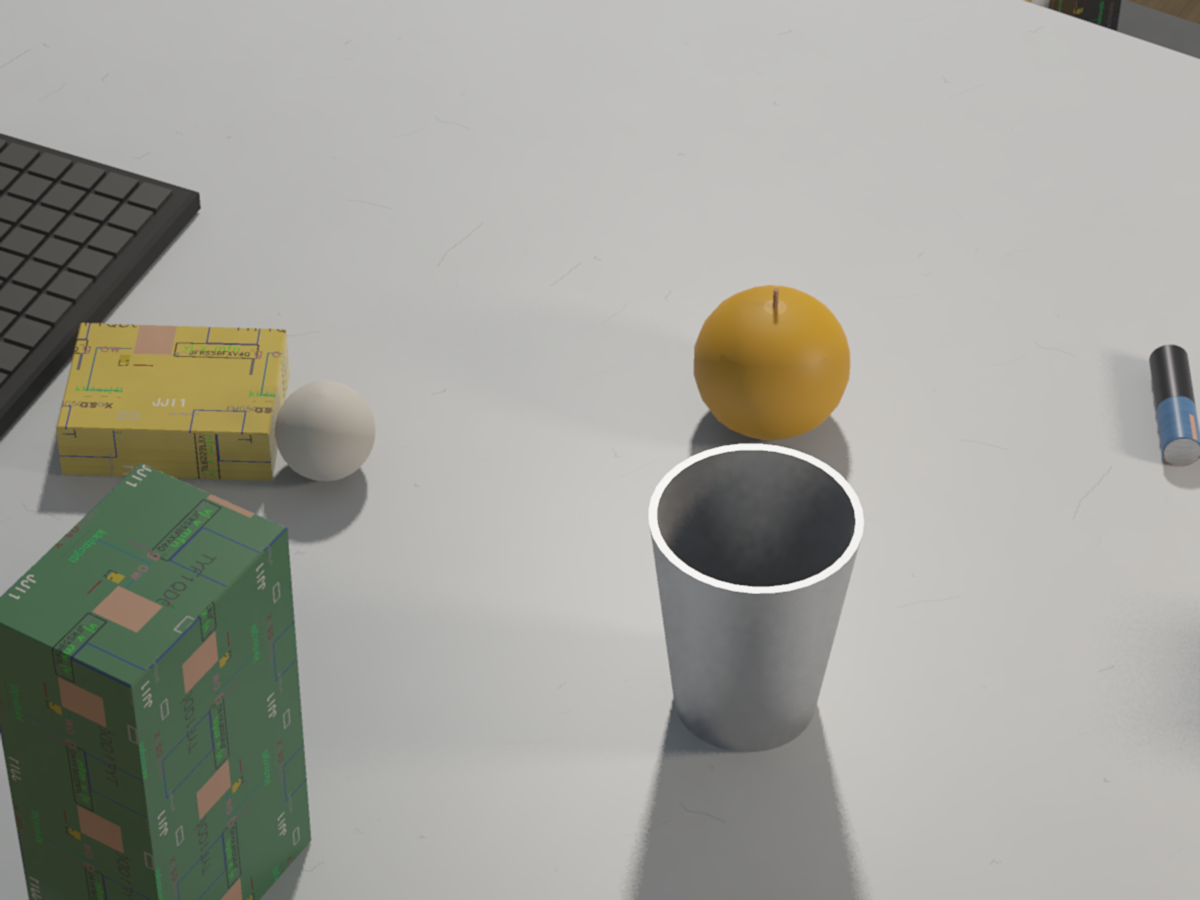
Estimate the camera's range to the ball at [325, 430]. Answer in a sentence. The camera sees the ball at [325, 430] at a depth of 1.42 m.
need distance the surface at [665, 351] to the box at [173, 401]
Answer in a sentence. The 3D distance between the surface at [665, 351] and the box at [173, 401] comes to 0.24 m.
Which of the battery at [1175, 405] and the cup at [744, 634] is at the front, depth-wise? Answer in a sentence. Of the battery at [1175, 405] and the cup at [744, 634], nearest the camera position is the cup.
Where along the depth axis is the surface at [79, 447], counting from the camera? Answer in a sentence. Relative to the camera, the surface at [79, 447] sits at a depth of 1.43 m.
